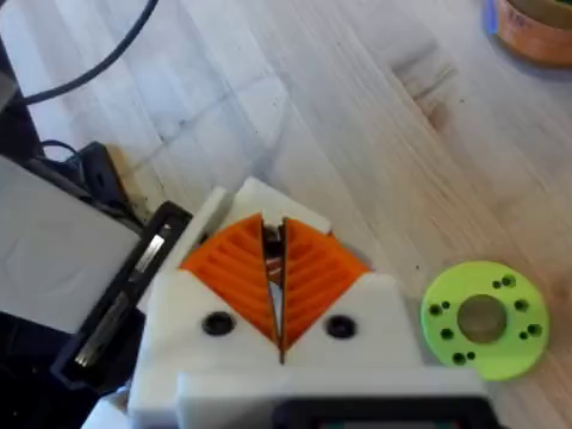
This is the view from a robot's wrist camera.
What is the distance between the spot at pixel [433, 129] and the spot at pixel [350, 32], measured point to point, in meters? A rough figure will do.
About 0.12 meters apart.

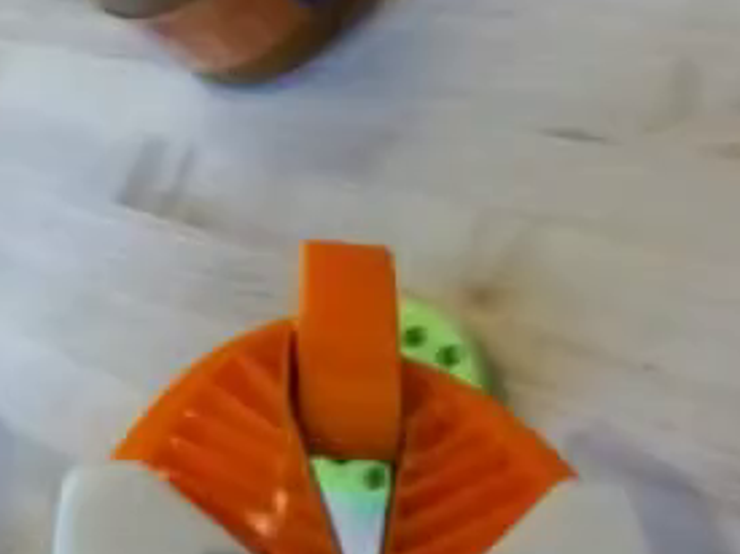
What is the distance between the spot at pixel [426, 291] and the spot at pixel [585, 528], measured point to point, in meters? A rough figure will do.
About 0.28 meters apart.

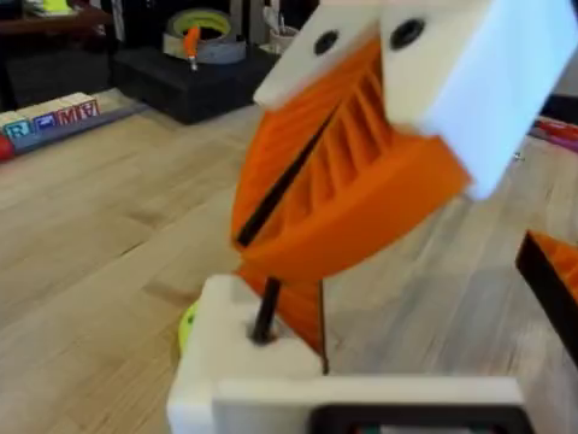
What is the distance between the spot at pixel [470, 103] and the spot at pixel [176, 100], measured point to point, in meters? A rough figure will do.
About 0.57 meters apart.

